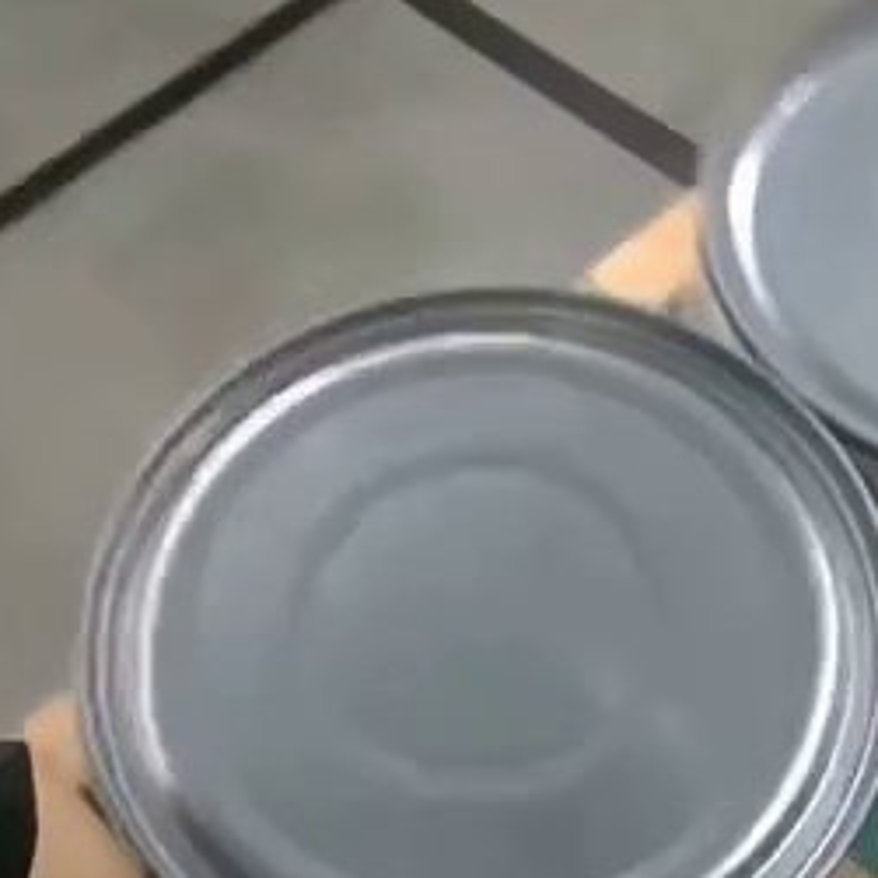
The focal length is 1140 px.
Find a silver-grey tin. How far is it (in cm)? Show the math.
Location: (494, 624)
Edges: (121, 509), (865, 807)
Apparent size = √((865 - 121)² + (807 - 509)²) = 801 px
Real size ≈ 8.5 cm
Depth = focal length · real size / apparent size = 1140 · 8.5 / 801 = 12.1 cm
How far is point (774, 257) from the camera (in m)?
0.14
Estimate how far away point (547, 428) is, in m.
0.13
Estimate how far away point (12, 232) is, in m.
1.72
